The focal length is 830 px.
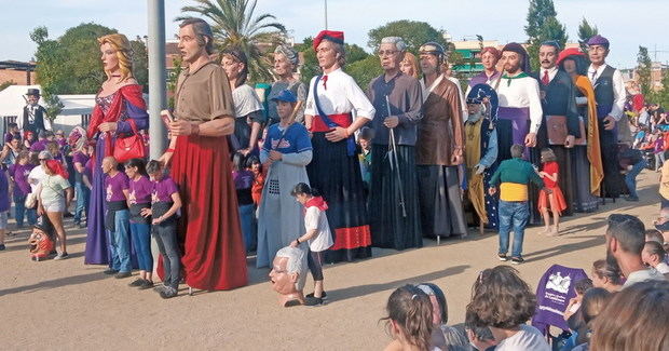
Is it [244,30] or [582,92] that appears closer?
[582,92]

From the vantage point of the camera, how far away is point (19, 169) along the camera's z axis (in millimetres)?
12055

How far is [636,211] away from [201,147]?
6.59 metres

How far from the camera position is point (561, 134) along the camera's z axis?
35.0 feet

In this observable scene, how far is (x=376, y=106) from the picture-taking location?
8820 mm

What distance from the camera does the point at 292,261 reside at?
6.47m

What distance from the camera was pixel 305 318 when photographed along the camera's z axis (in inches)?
245

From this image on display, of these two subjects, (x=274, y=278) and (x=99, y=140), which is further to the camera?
(x=99, y=140)

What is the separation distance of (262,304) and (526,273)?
2.50 meters

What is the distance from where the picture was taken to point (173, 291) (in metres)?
6.89

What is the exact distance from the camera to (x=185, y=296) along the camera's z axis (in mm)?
6945

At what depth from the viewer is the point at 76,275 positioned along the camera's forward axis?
7.93 meters

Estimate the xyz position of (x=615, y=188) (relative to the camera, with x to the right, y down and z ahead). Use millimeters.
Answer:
(4120, 190, 12211)

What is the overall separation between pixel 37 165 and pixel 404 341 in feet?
30.0

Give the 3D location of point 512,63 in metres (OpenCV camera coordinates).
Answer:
(2.12, -1.34, 9.94)

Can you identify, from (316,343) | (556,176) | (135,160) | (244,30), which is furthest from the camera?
(244,30)

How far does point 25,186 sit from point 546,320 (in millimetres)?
8860

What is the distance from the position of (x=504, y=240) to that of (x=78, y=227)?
6139 millimetres

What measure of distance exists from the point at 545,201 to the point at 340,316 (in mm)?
4301

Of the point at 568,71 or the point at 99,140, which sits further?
the point at 568,71

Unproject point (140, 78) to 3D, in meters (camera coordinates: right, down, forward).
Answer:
(-11.22, -5.63, 48.28)

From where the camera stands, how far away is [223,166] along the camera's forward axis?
7.15 m

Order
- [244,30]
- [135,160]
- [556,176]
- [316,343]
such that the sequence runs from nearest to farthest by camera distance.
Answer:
[316,343], [135,160], [556,176], [244,30]
